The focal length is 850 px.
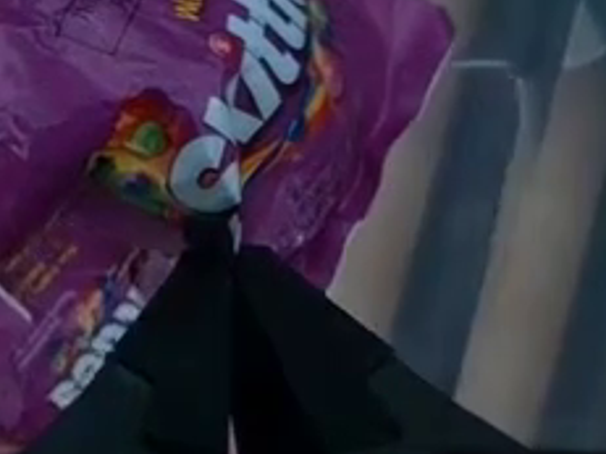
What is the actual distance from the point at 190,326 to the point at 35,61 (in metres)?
0.037

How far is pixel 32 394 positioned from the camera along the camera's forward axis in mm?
217

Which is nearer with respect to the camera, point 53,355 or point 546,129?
point 53,355

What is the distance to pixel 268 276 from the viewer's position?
96 mm

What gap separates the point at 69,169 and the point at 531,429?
231mm

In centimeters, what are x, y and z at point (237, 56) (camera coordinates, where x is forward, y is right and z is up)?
(10.2, -0.8, 2.1)

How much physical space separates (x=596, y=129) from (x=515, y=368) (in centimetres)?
7.8

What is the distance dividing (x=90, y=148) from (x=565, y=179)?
0.713 feet

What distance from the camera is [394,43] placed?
0.119 metres

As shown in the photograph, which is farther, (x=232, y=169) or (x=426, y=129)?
(x=426, y=129)

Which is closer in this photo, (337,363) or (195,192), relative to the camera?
(337,363)

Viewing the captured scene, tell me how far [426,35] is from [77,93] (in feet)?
0.169

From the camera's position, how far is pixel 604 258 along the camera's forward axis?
0.296 metres

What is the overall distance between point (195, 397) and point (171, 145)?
0.039 metres

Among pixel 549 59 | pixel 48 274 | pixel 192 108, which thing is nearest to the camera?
pixel 192 108

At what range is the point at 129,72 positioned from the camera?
0.317 ft

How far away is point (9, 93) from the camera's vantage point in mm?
93

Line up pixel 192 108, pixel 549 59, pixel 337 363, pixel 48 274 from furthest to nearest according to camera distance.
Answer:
1. pixel 549 59
2. pixel 48 274
3. pixel 192 108
4. pixel 337 363

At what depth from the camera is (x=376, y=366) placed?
76 mm

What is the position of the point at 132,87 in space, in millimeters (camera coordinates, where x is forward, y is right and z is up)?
(96, -20, 16)

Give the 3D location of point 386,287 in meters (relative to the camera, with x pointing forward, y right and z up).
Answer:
(0.274, 0.024, -0.018)

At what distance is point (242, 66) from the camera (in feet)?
0.335

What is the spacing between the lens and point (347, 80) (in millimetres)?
114
